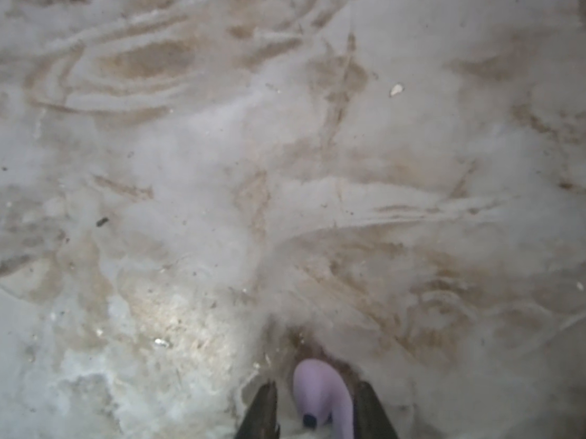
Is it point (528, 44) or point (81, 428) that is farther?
point (81, 428)

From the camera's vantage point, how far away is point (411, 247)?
10.4 centimetres

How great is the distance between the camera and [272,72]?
104 millimetres

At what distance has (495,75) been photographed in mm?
98

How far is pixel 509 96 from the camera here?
0.321 ft

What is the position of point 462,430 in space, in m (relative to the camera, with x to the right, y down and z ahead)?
(0.051, 0.059, 0.106)

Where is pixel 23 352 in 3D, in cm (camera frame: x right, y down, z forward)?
(-8.2, 3.8, 11.7)

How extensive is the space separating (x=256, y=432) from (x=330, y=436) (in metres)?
0.043

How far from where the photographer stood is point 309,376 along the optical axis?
107 millimetres

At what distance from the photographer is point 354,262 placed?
0.105 metres

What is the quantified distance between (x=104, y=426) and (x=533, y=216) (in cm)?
14.3

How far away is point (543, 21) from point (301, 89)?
7.2 cm

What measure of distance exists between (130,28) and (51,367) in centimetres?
10.0

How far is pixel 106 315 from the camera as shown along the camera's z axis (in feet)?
0.373

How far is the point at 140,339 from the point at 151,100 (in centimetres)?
6.8

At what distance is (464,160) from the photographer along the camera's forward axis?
0.100m

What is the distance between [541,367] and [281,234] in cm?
8.6

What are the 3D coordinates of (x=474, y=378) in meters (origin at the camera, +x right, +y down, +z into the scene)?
(0.054, 0.044, 0.105)

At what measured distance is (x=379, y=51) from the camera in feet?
0.329
